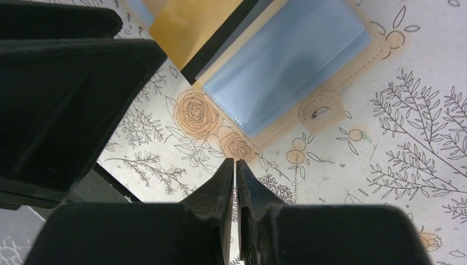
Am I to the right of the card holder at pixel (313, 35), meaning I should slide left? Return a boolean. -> false
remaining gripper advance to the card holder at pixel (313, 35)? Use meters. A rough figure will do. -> 0.05 meters
